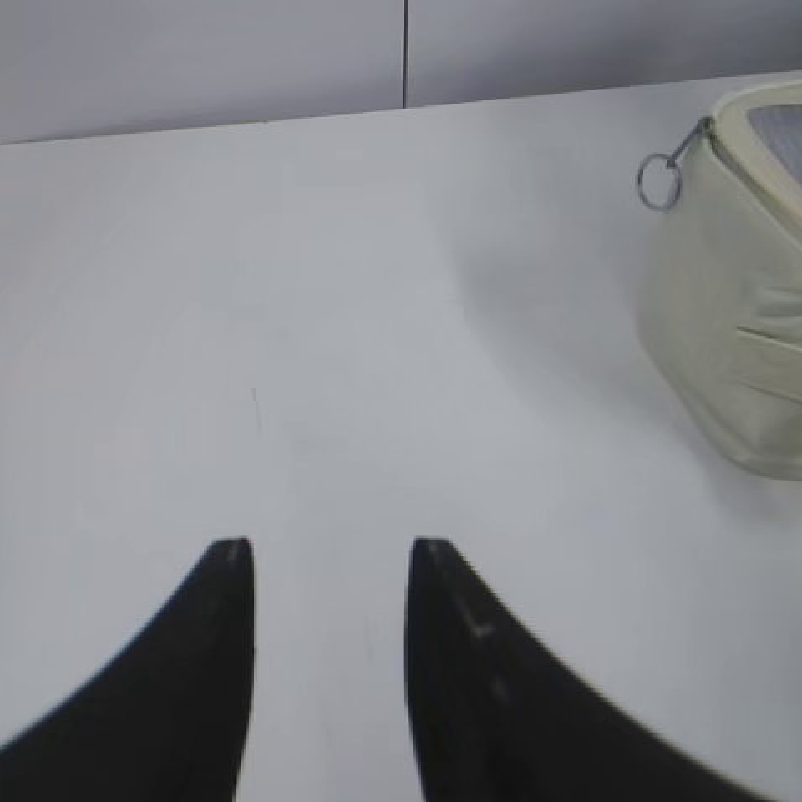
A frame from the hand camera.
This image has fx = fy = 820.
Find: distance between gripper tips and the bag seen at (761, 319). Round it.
Something like 32cm.
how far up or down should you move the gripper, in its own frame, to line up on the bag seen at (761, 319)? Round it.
You'd move 3cm down.
